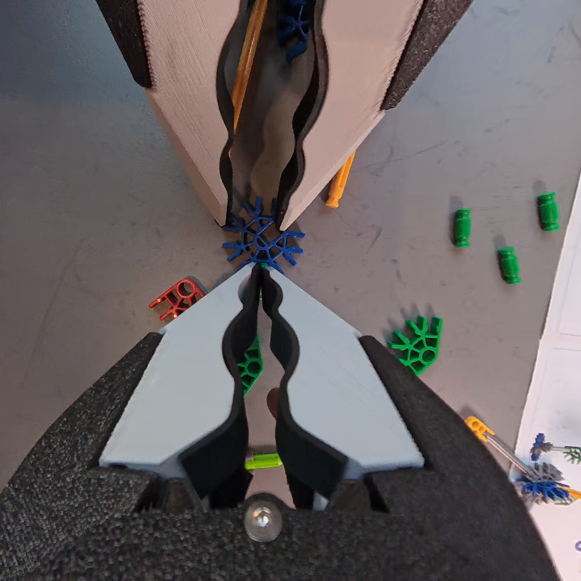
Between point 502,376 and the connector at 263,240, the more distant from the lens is point 502,376.
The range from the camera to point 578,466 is 19.3cm.
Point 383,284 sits 16.9cm from the camera.
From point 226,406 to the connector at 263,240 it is 9.7cm.
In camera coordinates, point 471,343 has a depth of 17.8cm.
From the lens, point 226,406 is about 7.3cm away.
